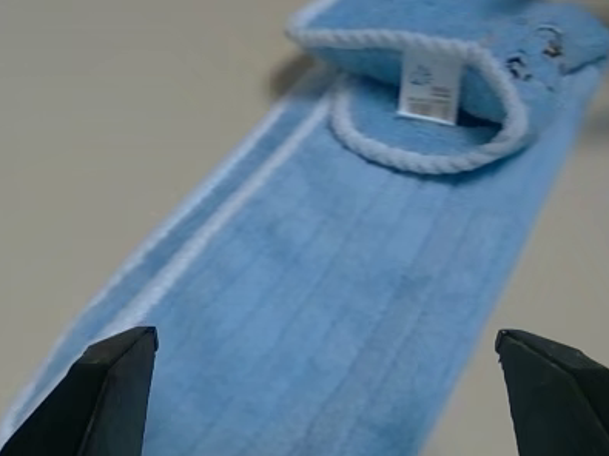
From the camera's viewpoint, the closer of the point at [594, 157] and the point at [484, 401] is the point at [484, 401].
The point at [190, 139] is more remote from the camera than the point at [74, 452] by 224 mm.
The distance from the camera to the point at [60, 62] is 346 mm.
